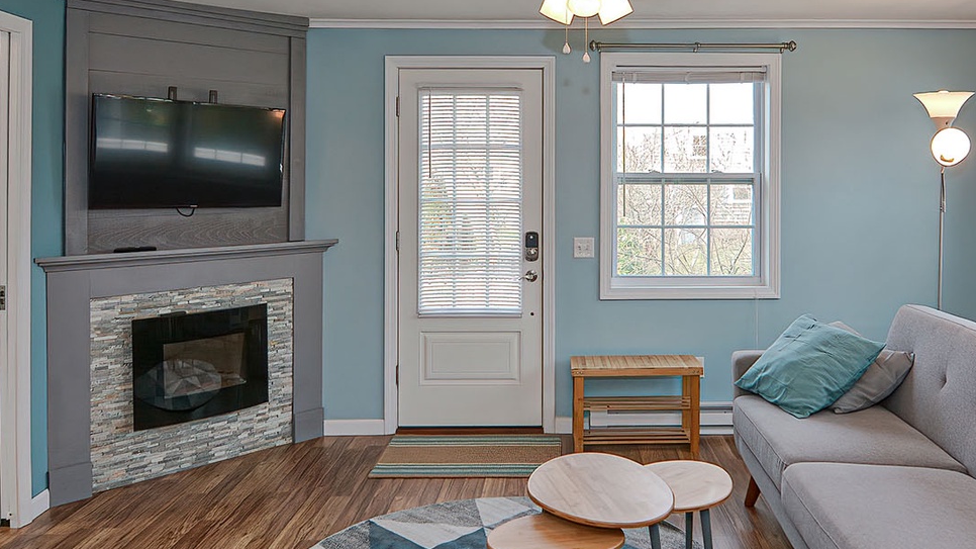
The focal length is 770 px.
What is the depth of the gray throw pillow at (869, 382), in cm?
316.6
